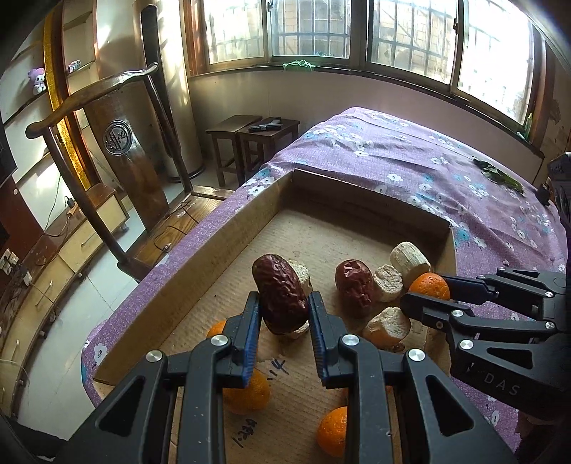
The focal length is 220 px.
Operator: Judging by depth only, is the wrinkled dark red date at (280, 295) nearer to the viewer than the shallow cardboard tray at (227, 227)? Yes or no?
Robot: yes
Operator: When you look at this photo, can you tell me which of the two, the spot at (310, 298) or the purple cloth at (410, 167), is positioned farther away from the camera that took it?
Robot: purple cloth at (410, 167)
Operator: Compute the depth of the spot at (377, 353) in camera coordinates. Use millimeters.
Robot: 69
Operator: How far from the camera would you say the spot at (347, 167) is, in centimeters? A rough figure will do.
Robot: 33
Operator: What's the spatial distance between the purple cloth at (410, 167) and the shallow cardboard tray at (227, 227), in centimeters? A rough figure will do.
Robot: 35
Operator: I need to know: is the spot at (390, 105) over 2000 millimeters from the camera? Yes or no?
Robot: no
